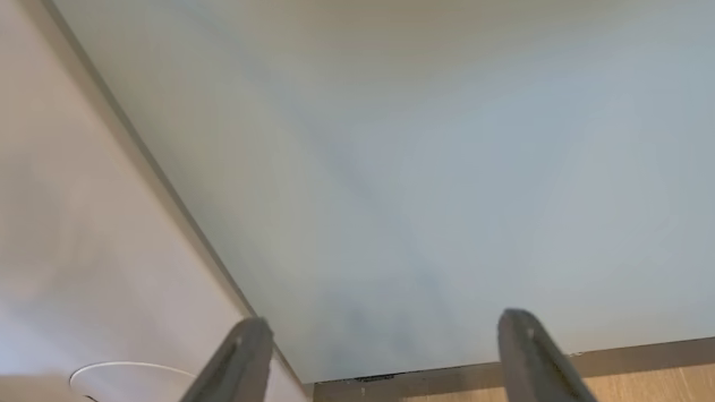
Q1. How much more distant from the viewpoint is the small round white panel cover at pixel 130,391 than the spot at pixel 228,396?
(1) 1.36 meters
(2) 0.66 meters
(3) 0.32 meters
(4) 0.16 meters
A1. 3

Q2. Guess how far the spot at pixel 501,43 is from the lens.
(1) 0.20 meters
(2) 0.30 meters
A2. 1

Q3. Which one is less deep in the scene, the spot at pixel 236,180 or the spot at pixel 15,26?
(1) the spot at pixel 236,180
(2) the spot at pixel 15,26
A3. 2

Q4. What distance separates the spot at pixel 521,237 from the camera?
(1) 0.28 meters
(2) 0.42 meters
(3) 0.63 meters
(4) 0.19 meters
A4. 1

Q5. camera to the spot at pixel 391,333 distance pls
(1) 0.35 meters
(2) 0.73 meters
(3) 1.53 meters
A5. 1

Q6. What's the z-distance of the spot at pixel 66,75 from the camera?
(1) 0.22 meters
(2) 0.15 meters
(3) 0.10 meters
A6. 1

